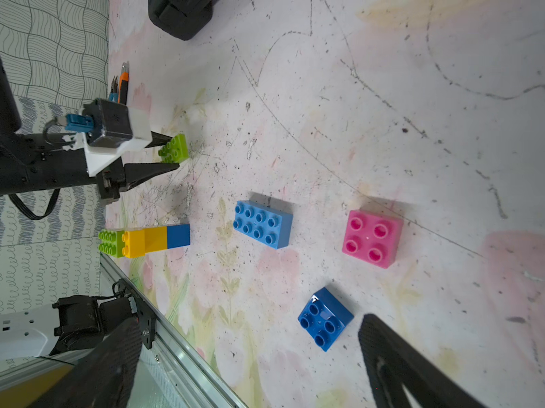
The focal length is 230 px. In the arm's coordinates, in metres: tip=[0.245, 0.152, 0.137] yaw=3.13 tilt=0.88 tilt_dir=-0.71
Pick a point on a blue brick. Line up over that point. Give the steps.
Blue brick: pixel (324, 318)
Going straight down, the gripper lands at: (355, 272)
Error right in the picture ~ -0.021 m
Error up in the picture ~ -0.035 m
Picture right, in the arm's axes = (cos(yaw), sin(yaw)) = (cos(3.13), sin(3.13)) = (-1.000, 0.012)
Picture up, in the arm's axes = (-sin(yaw), cos(yaw)) = (-0.012, -1.000)
Move = error right * picture right + error up * picture up = -0.021 * (-1.000, 0.012) + (-0.035) * (-0.012, -1.000) = (0.021, 0.035) m
Goal = tip + move = (0.245, 0.152) + (0.021, 0.035) = (0.266, 0.187) m
Distance to move = sqrt(0.021**2 + 0.035**2) = 0.041 m
Lined up already (within 0.02 m)? 0.041 >= 0.02, so no
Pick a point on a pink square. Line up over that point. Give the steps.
Pink square: pixel (371, 238)
Going straight down, the gripper lands at: (355, 272)
Error right in the picture ~ 0.019 m
Error up in the picture ~ 0.028 m
Picture right, in the arm's axes = (cos(yaw), sin(yaw)) = (cos(3.13), sin(3.13)) = (-1.000, 0.012)
Picture up, in the arm's axes = (-sin(yaw), cos(yaw)) = (-0.012, -1.000)
Move = error right * picture right + error up * picture up = 0.019 * (-1.000, 0.012) + 0.028 * (-0.012, -1.000) = (-0.019, -0.028) m
Goal = tip + move = (0.245, 0.152) + (-0.019, -0.028) = (0.226, 0.124) m
Distance to move = sqrt((-0.019)**2 + (-0.028)**2) = 0.034 m
Lined up already (within 0.02 m)? 0.034 >= 0.02, so no
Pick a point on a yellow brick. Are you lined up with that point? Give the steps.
Yellow brick: pixel (133, 238)
Going straight down, the gripper lands at: (355, 272)
Error right in the picture ~ -0.239 m
Error up in the picture ~ 0.014 m
Picture right, in the arm's axes = (cos(yaw), sin(yaw)) = (cos(3.13), sin(3.13)) = (-1.000, 0.012)
Picture up, in the arm's axes = (-sin(yaw), cos(yaw)) = (-0.012, -1.000)
Move = error right * picture right + error up * picture up = -0.239 * (-1.000, 0.012) + 0.014 * (-0.012, -1.000) = (0.239, -0.017) m
Goal = tip + move = (0.245, 0.152) + (0.239, -0.017) = (0.484, 0.135) m
Distance to move = sqrt(0.239**2 + (-0.017)**2) = 0.240 m
Lined up (within 0.02 m)? 0.240 >= 0.02, so no
